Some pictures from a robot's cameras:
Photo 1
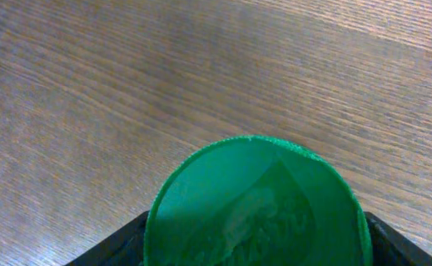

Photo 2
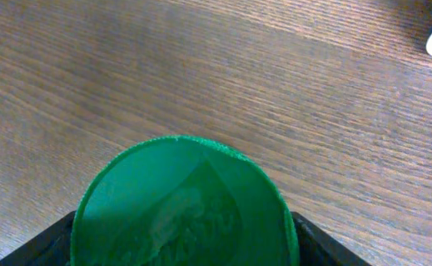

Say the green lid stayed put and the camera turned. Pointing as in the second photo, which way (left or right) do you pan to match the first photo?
left

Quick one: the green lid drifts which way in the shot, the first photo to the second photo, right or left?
left

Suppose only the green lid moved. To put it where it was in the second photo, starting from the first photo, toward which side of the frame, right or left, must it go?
left

